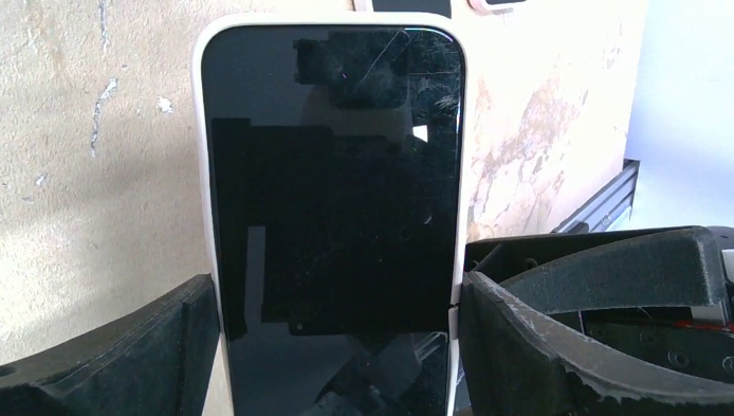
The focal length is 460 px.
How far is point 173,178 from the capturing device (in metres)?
0.20

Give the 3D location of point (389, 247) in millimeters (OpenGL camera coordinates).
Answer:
(7, -11, -132)

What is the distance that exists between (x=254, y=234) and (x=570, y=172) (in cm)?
47.8

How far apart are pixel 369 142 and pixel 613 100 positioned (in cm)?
55.9

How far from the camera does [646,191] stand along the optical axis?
698mm

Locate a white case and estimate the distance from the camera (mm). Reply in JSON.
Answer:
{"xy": [205, 159], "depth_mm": 122}

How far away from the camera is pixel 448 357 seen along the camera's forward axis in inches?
5.71

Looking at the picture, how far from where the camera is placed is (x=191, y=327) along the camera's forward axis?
4.49 inches

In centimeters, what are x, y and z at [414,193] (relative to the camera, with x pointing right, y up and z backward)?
(1.3, 0.4, -12.7)

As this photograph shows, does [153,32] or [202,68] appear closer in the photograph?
[202,68]

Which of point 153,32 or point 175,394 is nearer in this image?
point 175,394

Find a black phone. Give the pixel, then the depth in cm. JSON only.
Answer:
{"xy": [334, 213], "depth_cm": 12.7}

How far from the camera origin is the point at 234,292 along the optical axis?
5.19 inches

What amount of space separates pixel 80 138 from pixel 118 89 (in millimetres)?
23

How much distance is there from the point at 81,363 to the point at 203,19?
0.513 feet

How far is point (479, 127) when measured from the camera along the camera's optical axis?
362 millimetres

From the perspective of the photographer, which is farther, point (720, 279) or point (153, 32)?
point (153, 32)

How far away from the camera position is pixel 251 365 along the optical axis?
14.0 centimetres

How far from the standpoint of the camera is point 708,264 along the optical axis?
0.418ft
